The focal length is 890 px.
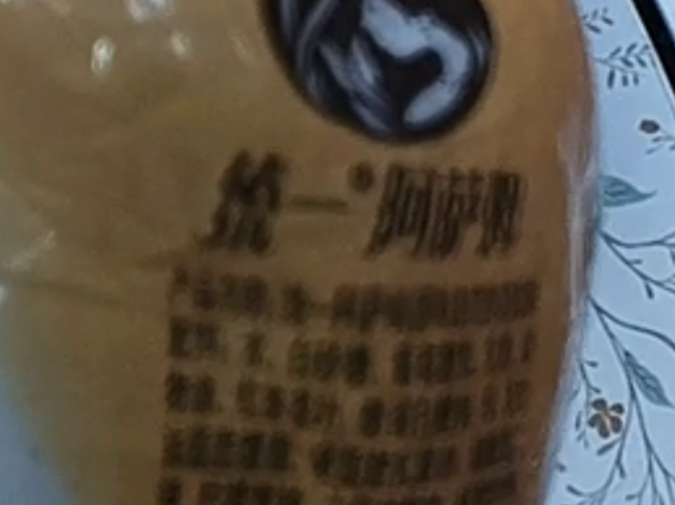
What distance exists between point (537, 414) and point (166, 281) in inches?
0.94

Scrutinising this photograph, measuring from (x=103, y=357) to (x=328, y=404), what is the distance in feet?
0.04

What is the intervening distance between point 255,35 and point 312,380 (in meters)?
0.02

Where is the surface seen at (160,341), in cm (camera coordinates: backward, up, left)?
(-4.0, -0.4, 0.8)

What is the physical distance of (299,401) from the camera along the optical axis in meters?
0.04

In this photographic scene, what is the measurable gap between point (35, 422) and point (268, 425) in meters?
0.01

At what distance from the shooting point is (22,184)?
3.8cm

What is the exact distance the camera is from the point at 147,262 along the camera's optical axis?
4.0cm

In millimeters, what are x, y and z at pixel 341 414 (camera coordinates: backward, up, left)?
(-44, -8, 0)

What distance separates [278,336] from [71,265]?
0.033 ft

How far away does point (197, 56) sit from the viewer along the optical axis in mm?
39

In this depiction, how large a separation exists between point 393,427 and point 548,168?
0.055 feet

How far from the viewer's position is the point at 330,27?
0.04 metres

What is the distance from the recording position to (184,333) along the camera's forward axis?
1.60 inches

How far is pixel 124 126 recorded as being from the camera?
3.8 cm

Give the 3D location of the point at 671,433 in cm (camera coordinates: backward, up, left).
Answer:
(-34.1, -7.4, -13.5)

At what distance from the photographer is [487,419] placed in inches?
1.90

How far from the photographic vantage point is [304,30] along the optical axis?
41 millimetres
